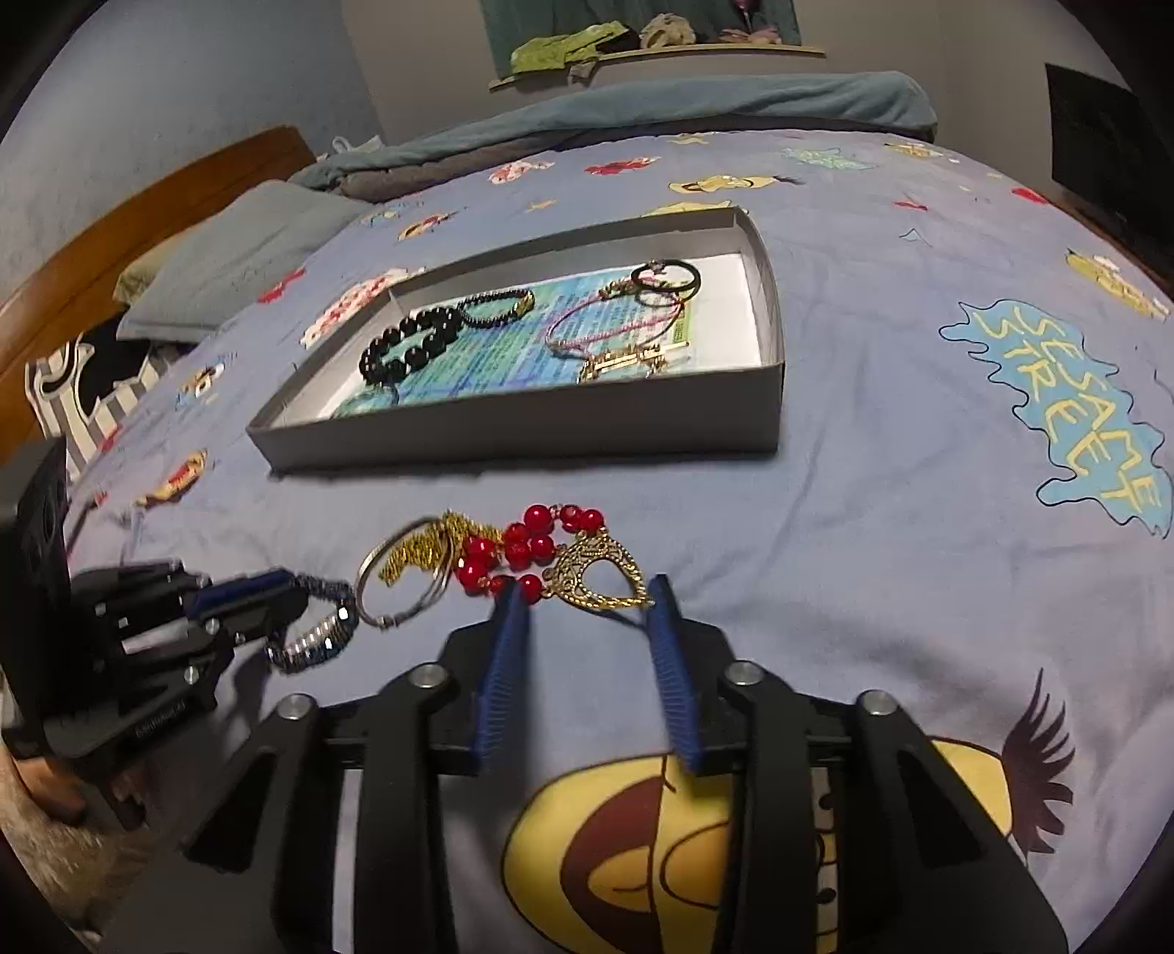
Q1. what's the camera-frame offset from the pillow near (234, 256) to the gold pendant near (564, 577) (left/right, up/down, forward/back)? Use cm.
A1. Right 79.0 cm, then down 54.5 cm, then back 57.6 cm.

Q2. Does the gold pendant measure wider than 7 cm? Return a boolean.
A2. False

